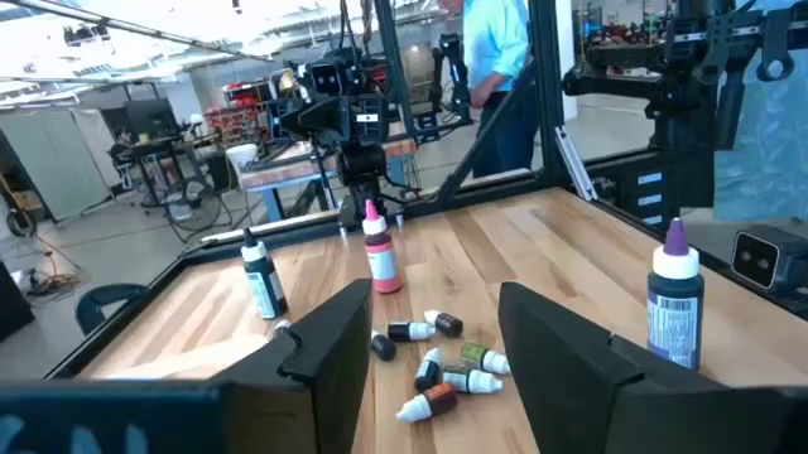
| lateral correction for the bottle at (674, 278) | right |
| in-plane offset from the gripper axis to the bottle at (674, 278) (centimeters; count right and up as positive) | (17, -7) |
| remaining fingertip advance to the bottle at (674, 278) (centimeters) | 16 |
